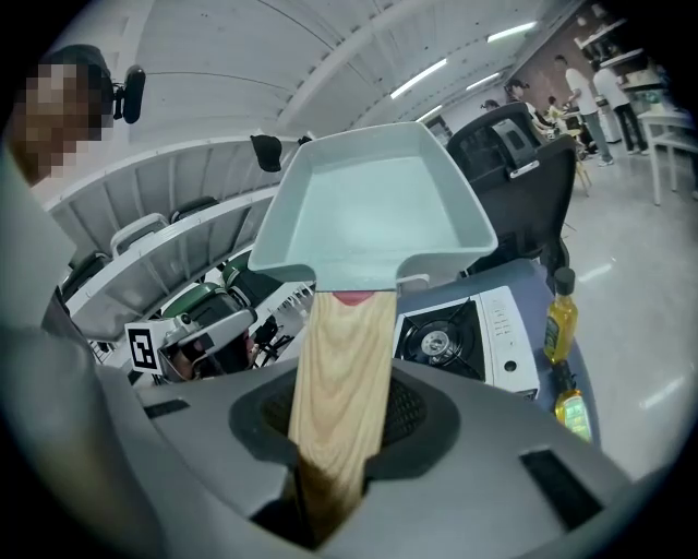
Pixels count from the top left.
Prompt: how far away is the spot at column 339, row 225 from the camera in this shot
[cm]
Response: 15.5 cm

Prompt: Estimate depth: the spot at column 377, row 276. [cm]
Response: 9.3 cm

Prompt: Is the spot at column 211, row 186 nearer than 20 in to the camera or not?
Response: no

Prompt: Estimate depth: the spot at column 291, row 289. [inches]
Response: 25.5 in

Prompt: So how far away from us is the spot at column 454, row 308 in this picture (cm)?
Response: 39.2 cm

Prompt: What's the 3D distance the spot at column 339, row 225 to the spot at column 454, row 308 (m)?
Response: 0.396 m

